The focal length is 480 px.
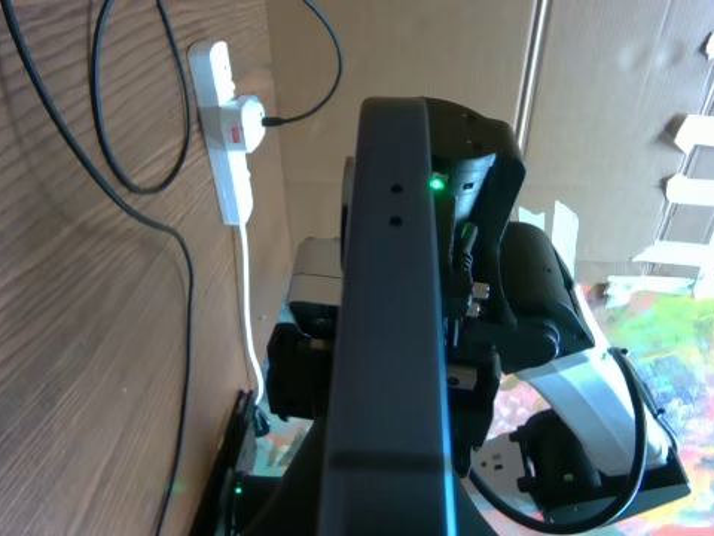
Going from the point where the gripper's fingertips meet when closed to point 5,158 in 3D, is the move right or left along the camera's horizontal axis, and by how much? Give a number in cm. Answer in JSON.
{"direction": "left", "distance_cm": 18.2}

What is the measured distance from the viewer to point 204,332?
21.10 inches

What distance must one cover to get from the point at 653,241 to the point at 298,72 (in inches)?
30.37

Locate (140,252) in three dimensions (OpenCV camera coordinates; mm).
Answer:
(-177, -13, 393)

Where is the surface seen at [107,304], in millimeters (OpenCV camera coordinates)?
(-179, 26, 346)

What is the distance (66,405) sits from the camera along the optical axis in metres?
0.30

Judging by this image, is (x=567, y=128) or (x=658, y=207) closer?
(x=567, y=128)

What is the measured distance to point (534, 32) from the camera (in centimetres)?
77.3

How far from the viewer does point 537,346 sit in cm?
26.3

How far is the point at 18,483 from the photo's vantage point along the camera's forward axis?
0.26 meters

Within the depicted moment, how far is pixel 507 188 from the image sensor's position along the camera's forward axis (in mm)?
229

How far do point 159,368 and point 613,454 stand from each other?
1.259 feet

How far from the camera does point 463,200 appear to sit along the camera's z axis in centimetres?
22.6

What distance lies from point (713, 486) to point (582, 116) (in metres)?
1.22

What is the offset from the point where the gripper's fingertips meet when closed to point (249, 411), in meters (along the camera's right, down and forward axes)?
(-0.146, 0.163, 0.566)

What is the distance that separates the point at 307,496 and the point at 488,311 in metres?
0.21

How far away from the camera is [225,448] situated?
59.5 cm

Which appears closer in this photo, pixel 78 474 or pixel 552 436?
pixel 78 474

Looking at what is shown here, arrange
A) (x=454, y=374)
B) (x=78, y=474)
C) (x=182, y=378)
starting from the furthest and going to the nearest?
(x=182, y=378) → (x=78, y=474) → (x=454, y=374)

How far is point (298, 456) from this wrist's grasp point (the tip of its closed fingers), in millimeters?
21

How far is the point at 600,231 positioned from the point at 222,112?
787 mm

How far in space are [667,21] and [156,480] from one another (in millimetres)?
945

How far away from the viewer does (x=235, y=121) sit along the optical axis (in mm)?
498

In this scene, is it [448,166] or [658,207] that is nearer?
[448,166]

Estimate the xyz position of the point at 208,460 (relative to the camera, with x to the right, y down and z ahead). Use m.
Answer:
(-0.170, 0.221, 0.552)

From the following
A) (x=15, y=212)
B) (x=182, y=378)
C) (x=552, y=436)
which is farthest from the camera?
(x=182, y=378)

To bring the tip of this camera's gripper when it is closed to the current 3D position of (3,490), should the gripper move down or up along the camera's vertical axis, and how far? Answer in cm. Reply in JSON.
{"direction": "down", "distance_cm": 8.4}
